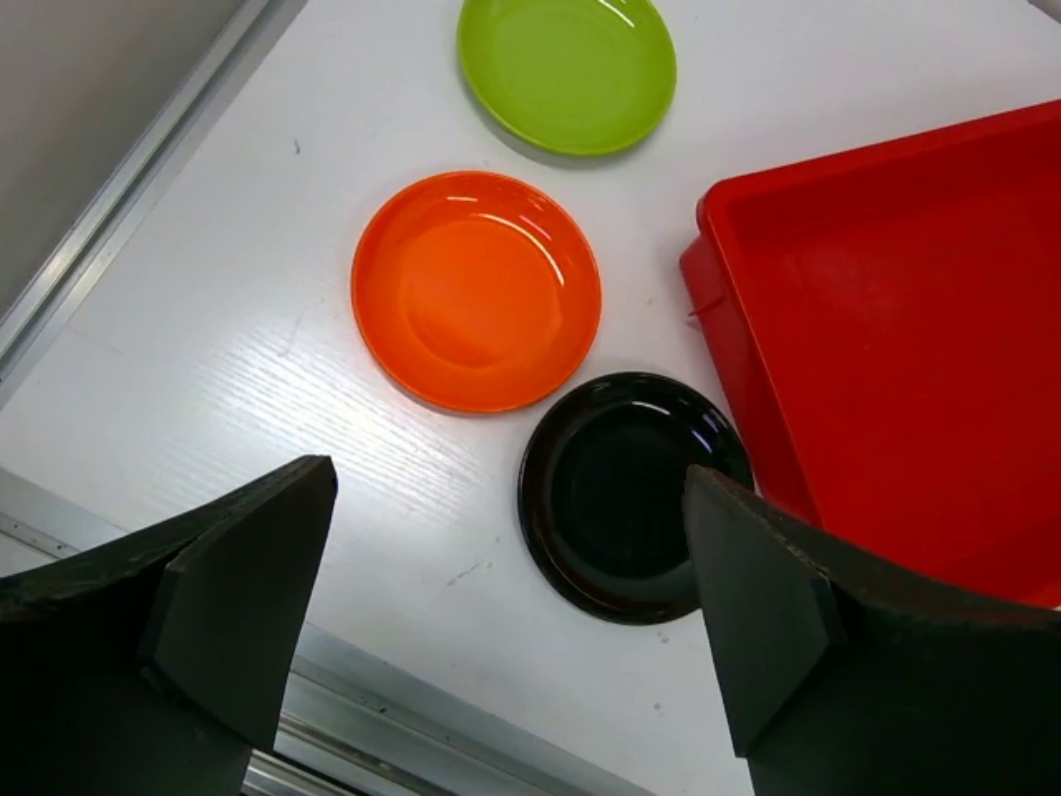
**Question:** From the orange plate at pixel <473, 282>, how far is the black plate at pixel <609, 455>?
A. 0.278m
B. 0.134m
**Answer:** B

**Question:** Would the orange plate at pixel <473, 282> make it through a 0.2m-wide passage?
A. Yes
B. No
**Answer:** A

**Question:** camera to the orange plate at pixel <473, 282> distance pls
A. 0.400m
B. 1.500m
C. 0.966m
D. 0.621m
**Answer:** A

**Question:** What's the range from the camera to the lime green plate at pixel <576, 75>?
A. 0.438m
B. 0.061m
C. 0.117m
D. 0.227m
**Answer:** A

